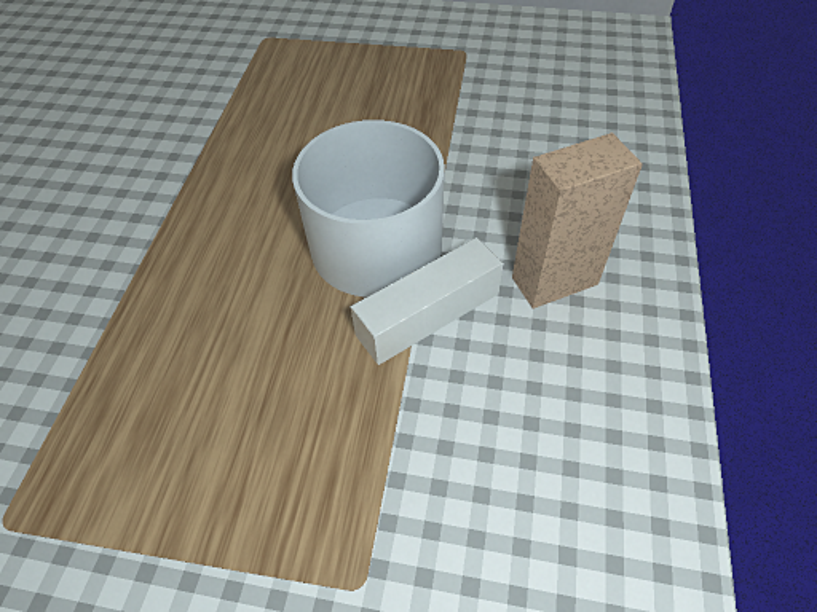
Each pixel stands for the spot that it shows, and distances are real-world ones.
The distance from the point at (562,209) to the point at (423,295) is 127mm.
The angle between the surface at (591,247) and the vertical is 0°.
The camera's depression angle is 54°.
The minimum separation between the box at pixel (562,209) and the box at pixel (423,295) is 20mm.
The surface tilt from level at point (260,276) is 0°.
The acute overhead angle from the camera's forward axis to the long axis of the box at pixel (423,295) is 58°.
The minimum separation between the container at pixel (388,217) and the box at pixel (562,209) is 69mm.
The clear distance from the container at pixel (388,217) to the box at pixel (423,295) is 15mm.
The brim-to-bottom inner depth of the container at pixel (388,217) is 91mm.
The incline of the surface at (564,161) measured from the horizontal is 0°.
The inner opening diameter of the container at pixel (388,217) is 117mm.
